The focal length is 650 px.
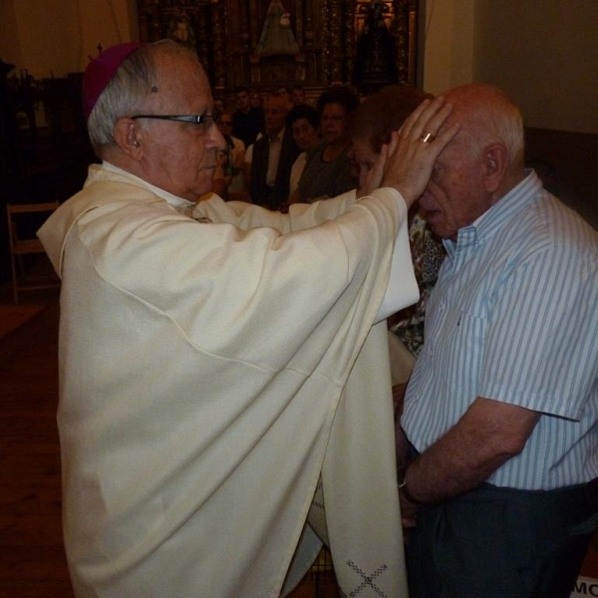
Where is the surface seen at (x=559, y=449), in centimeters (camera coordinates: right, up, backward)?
(58, -33, -144)

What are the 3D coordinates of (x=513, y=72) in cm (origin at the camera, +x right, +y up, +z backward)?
(190, 201, -576)

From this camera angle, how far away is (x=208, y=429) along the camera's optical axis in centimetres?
138

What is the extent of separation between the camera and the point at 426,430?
1.58 metres

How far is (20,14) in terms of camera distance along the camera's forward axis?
29.0ft

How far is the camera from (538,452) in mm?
1445

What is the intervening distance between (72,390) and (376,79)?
9040mm

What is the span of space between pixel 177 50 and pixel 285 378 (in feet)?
2.65

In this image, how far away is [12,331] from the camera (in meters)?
4.30

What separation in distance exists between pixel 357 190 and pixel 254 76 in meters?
9.56

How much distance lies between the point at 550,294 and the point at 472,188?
13.6 inches

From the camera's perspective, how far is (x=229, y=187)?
22.5 feet

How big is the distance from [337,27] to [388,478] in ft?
33.3

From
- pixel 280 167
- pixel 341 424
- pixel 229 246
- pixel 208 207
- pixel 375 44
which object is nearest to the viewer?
pixel 229 246

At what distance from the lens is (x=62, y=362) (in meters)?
1.52

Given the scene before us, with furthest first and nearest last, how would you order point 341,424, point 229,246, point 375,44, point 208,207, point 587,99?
point 375,44
point 587,99
point 208,207
point 341,424
point 229,246

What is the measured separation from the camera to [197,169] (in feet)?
5.26

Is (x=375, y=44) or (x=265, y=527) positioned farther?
(x=375, y=44)

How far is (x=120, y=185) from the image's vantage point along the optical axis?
1.53 m

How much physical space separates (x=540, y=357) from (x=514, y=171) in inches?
18.3

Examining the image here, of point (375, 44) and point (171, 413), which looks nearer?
point (171, 413)

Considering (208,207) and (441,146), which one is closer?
(441,146)

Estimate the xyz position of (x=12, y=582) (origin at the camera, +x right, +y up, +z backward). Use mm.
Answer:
(-1243, -1230, -2824)
